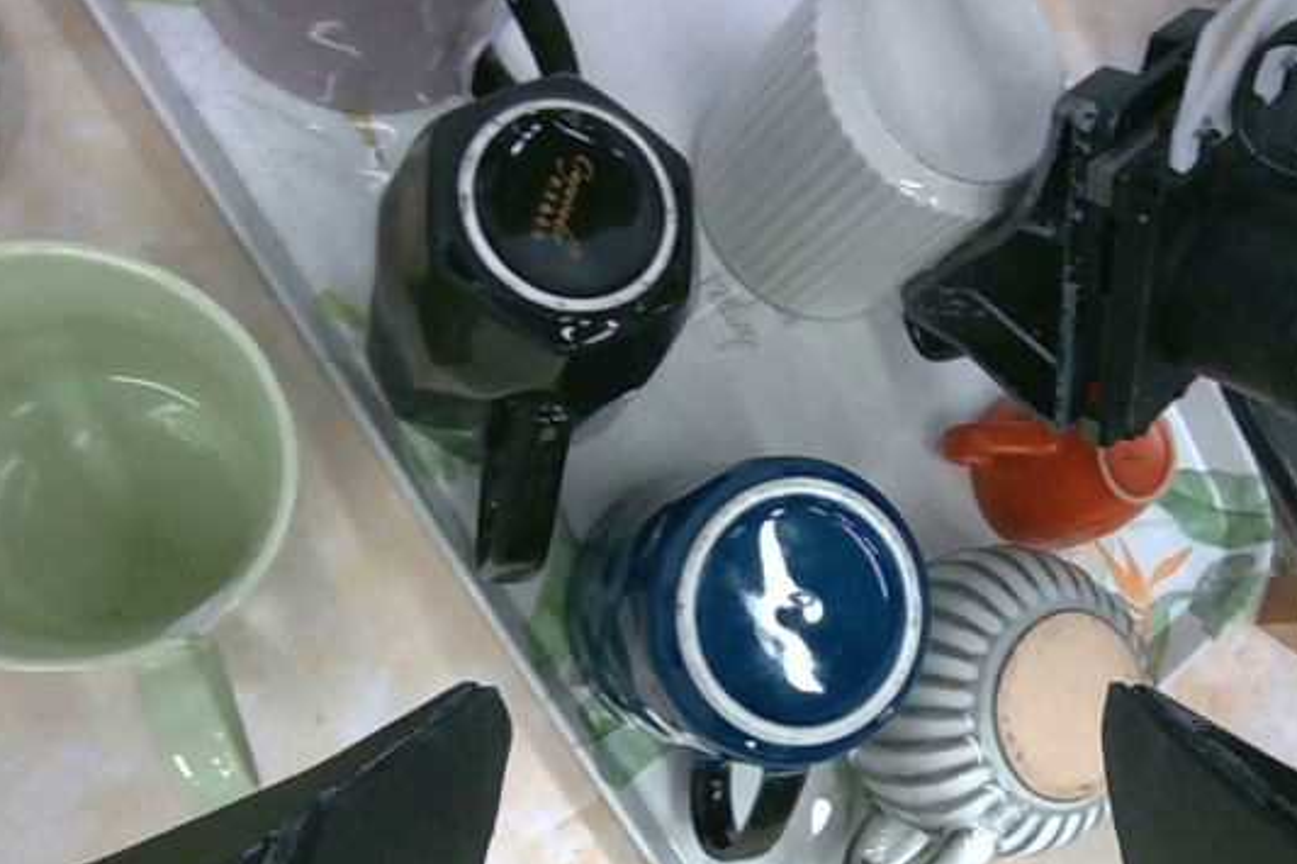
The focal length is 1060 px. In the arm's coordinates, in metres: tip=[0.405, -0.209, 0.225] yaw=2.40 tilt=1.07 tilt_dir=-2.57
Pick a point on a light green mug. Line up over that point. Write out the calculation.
Light green mug: pixel (42, 432)
Spot straight below the gripper: (530, 719)
Error right in the picture ~ -0.133 m
Error up in the picture ~ 0.074 m
Picture right, in the arm's axes = (cos(yaw), sin(yaw)) = (cos(2.40), sin(2.40)) = (-0.737, 0.675)
Picture up, in the arm's axes = (-sin(yaw), cos(yaw)) = (-0.675, -0.737)
Move = error right * picture right + error up * picture up = -0.133 * (-0.737, 0.675) + 0.074 * (-0.675, -0.737) = (0.048, -0.144) m
Goal = tip + move = (0.405, -0.209) + (0.048, -0.144) = (0.453, -0.353) m
Distance to move = sqrt(0.048**2 + (-0.144)**2) = 0.152 m
Lined up already (within 0.02 m)? 0.152 >= 0.02, so no
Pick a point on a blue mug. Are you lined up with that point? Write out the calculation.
Blue mug: pixel (750, 575)
Spot straight below the gripper: (530, 719)
Error right in the picture ~ 0.037 m
Error up in the picture ~ 0.037 m
Picture right, in the arm's axes = (cos(yaw), sin(yaw)) = (cos(2.40), sin(2.40)) = (-0.737, 0.675)
Picture up, in the arm's axes = (-sin(yaw), cos(yaw)) = (-0.675, -0.737)
Move = error right * picture right + error up * picture up = 0.037 * (-0.737, 0.675) + 0.037 * (-0.675, -0.737) = (-0.052, -0.002) m
Goal = tip + move = (0.405, -0.209) + (-0.052, -0.002) = (0.353, -0.211) m
Distance to move = sqrt((-0.052)**2 + (-0.002)**2) = 0.052 m
Lined up (within 0.02 m)? 0.052 >= 0.02, so no
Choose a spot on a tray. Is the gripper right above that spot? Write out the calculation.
Tray: pixel (779, 383)
Spot straight below the gripper: (530, 719)
Error right in the picture ~ 0.079 m
Error up in the picture ~ 0.118 m
Picture right, in the arm's axes = (cos(yaw), sin(yaw)) = (cos(2.40), sin(2.40)) = (-0.737, 0.675)
Picture up, in the arm's axes = (-sin(yaw), cos(yaw)) = (-0.675, -0.737)
Move = error right * picture right + error up * picture up = 0.079 * (-0.737, 0.675) + 0.118 * (-0.675, -0.737) = (-0.138, -0.034) m
Goal = tip + move = (0.405, -0.209) + (-0.138, -0.034) = (0.267, -0.243) m
Distance to move = sqrt((-0.138)**2 + (-0.034)**2) = 0.142 m
Lined up (within 0.02 m)? 0.142 >= 0.02, so no
